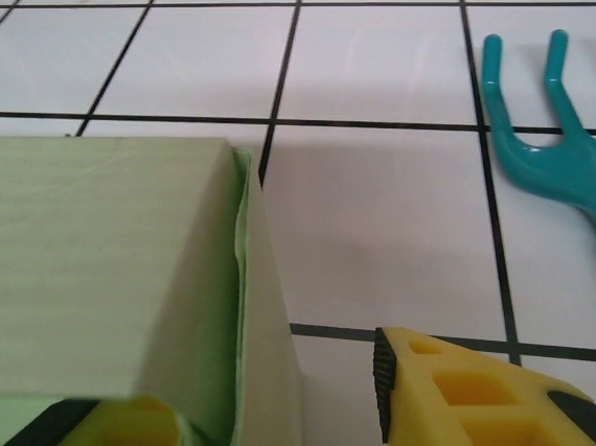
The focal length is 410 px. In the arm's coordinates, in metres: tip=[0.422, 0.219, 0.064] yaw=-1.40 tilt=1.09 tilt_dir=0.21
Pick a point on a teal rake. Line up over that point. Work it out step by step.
Teal rake: at (564, 154)
Spot straight below the gripper: (333, 396)
Error right in the picture ≈ 0.101 m
Error up in the picture ≈ 0.089 m
Picture right, in the arm's axes = (cos(yaw), sin(yaw)) = (cos(-1.40), sin(-1.40)) = (0.170, -0.985)
Picture up, in the arm's axes = (-sin(yaw), cos(yaw)) = (0.985, 0.170)
Move = error right · picture right + error up · picture up = 0.101 · (0.170, -0.985) + 0.089 · (0.985, 0.170) = (0.105, -0.084) m
Goal = tip + move = (0.422, 0.219) + (0.105, -0.084) = (0.527, 0.135) m
Length of the move = √(0.105² + (-0.084)²) = 0.134 m
Lined up before moving (within 0.02 m)? 0.134 ≥ 0.02, so no
